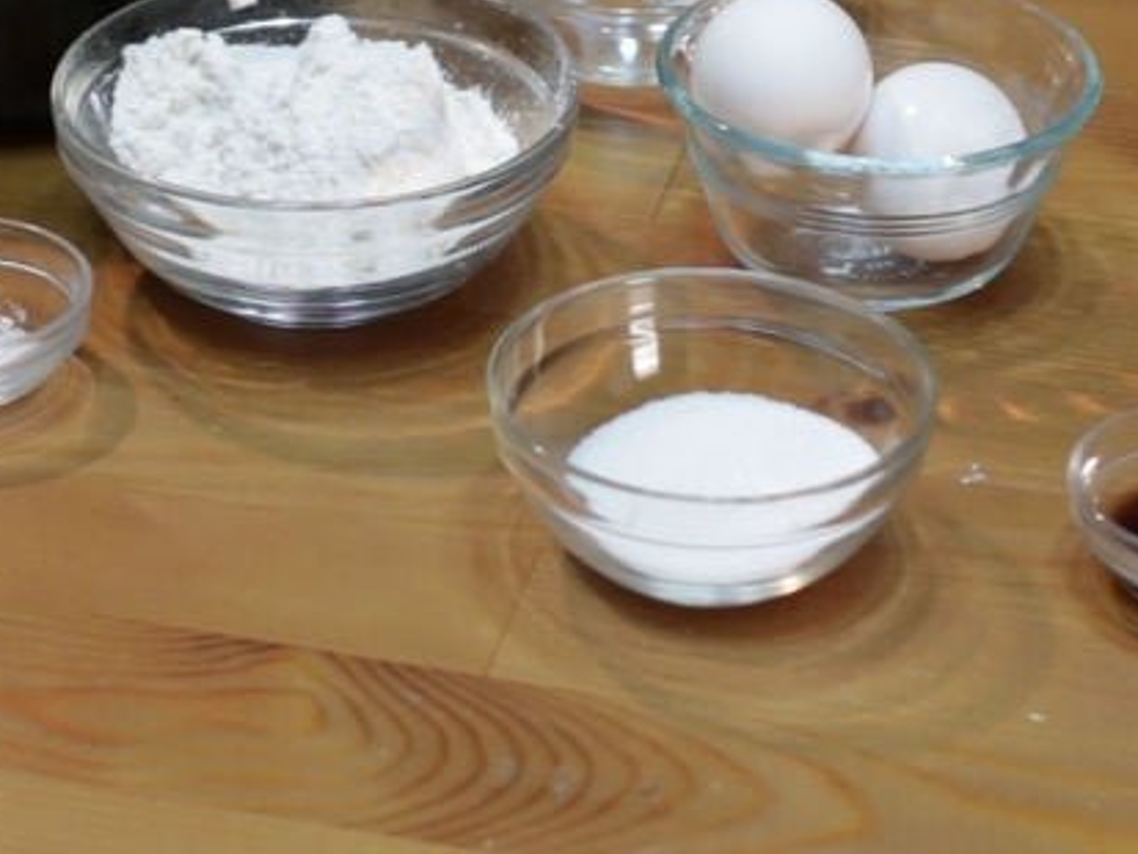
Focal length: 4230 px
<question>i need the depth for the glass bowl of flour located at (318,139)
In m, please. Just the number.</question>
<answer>1.025</answer>
